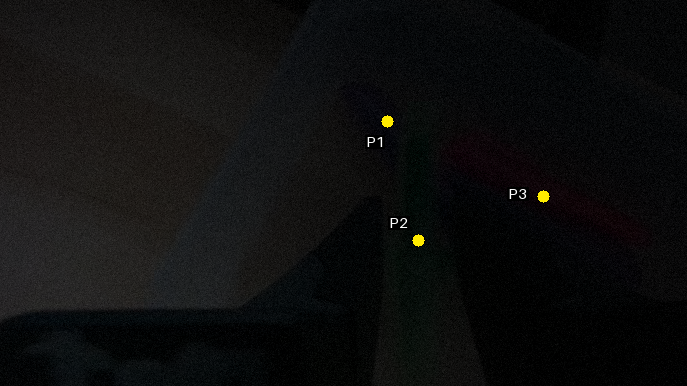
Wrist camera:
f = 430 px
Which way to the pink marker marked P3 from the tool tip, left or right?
right
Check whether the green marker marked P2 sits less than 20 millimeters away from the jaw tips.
No
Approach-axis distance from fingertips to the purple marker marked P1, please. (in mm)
50
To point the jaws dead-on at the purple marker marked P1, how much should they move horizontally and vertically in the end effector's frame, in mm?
10 left, 10 up
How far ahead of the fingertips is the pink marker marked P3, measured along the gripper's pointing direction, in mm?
39
